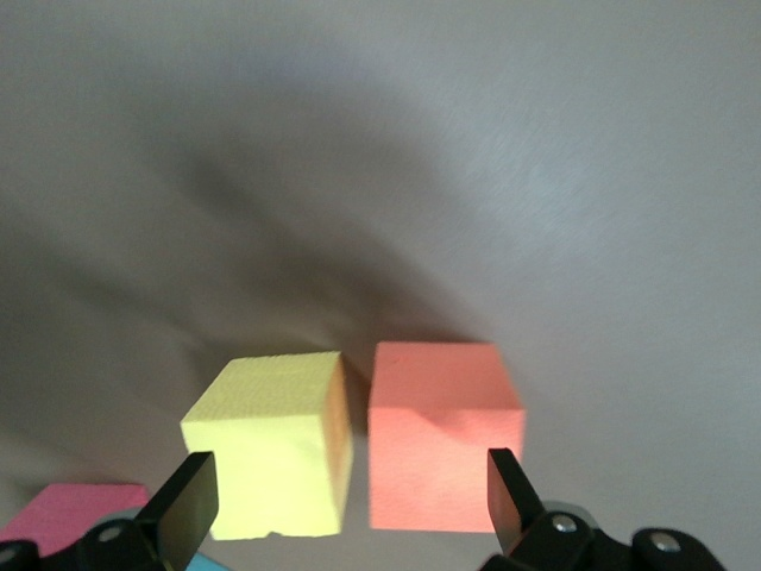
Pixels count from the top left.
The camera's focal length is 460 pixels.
Which word wrongly describes where the yellow block at (270, 419) is relative to the orange block at (445, 403), right or left?
Right.
From the camera's view, which side of the yellow block at (270, 419) should you push, left or right, to slide it away from the orange block at (445, 403)?
Right.
